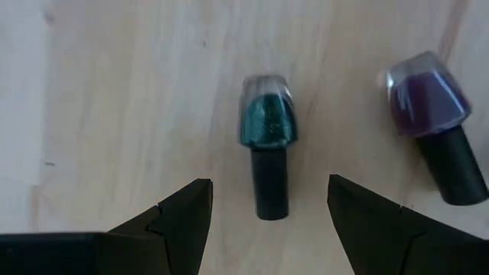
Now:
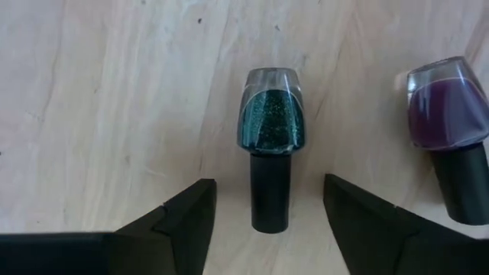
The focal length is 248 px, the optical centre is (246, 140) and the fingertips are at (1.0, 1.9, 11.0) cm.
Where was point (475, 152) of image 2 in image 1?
[456, 135]
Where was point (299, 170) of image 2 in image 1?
[297, 165]
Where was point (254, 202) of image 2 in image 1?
[257, 192]
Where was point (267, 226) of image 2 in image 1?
[270, 213]
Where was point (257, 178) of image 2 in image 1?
[257, 171]
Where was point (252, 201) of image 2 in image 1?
[255, 192]
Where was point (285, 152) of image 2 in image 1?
[280, 146]
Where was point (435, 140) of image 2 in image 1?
[418, 127]
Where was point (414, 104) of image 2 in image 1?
[395, 97]
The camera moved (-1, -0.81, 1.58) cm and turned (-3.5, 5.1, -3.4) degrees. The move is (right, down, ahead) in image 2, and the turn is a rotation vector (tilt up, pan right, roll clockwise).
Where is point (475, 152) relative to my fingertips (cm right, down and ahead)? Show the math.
Match in image 1: (456, 135)
Lens distortion: small
With the camera's turn undone = (456, 135) rotated by (3.5, -5.1, 3.4) degrees = (421, 132)
Disparity in x = 421 - 475 = -54 px
Pixels from centre = 421 - 246 = 175 px
Depth = (focal length * move right - pixels from centre * move ahead) / disparity = (248 * (-1) - 175 * 1.58) / (-54) = (-248 - 276.5) / (-54) = -524.5 / (-54) = 9.7 cm
Right of the camera = (x - centre x) * depth / focal length = (475 - 246) * 9.7 / 248 = 9.0 cm
Down from the camera = (y - centre y) * depth / focal length = (152 - 140) * 9.7 / 248 = 0.5 cm
Offset = (right, down, depth) - fingertips = (9.0, 0.5, 9.7) - (1.0, 1.9, 11.0) = (8.0, -1.4, -1.3) cm
Between the fingers? no
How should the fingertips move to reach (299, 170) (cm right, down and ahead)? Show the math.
Match in image 1: (297, 165)
Lens distortion: small
With the camera's turn undone = (297, 165) rotated by (3.5, -5.1, 3.4) degrees = (273, 152)
Disparity in x = 273 - 299 = -26 px
Pixels from centre = 273 - 246 = 27 px
Depth = (focal length * move right - pixels from centre * move ahead) / disparity = (248 * (-1) - 27 * 1.58) / (-26) = (-248 - 42.66) / (-26) = -290.66 / (-26) = 11.2 cm
Right of the camera = (x - centre x) * depth / focal length = (299 - 246) * 11.2 / 248 = 2.4 cm
Down from the camera = (y - centre y) * depth / focal length = (170 - 140) * 11.2 / 248 = 1.4 cm
Offset = (right, down, depth) - fingertips = (2.4, 1.4, 11.2) - (1.0, 1.9, 11.0) = (1.4, -0.5, 0.2) cm
Between the fingers? yes
